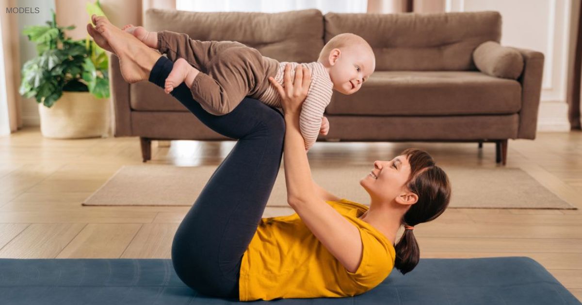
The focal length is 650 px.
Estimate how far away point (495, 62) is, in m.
3.773
